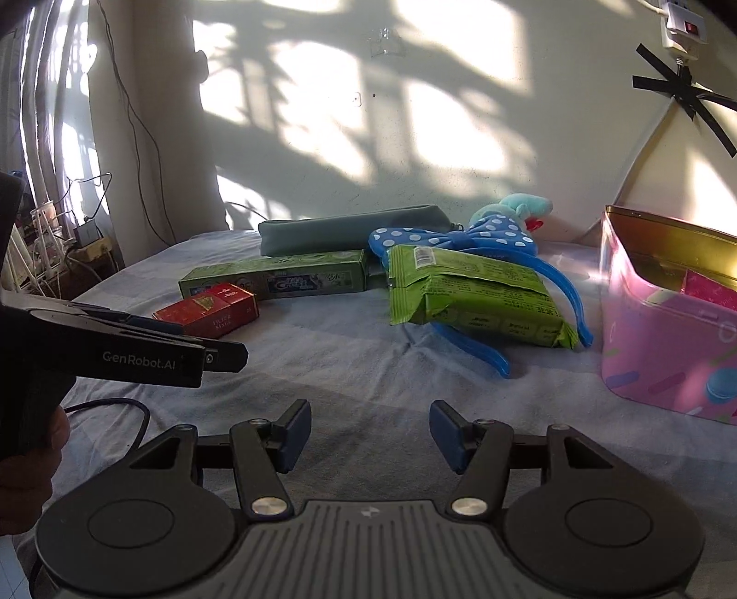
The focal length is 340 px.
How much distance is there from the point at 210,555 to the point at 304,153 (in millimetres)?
585

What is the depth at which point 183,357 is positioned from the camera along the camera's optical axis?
0.460 feet

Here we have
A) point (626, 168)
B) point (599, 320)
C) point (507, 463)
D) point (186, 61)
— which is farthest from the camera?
point (186, 61)

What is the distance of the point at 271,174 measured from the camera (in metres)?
0.564

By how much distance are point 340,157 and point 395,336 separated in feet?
1.242

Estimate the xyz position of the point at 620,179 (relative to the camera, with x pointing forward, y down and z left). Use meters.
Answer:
(0.346, -0.197, -0.337)

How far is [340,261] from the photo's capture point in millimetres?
316

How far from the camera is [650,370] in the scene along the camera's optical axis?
144 mm

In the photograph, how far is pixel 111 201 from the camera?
1.935ft

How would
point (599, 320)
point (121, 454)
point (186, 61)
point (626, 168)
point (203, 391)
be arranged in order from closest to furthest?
point (121, 454)
point (203, 391)
point (599, 320)
point (626, 168)
point (186, 61)

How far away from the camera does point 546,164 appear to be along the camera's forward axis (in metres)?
0.385

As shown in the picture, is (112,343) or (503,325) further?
(503,325)

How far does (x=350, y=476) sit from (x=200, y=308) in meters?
0.205

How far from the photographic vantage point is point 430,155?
0.446m

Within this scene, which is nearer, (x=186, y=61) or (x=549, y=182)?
(x=549, y=182)

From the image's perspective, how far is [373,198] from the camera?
1.704ft

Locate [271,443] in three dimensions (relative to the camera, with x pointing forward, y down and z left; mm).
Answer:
(91, 34, 29)

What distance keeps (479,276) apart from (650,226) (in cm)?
31.9

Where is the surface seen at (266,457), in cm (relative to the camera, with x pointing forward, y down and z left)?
(7.5, 3.2, 2.6)

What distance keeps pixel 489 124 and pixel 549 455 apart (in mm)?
453

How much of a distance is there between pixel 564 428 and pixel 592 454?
0.050ft

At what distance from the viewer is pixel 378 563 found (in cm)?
4.3
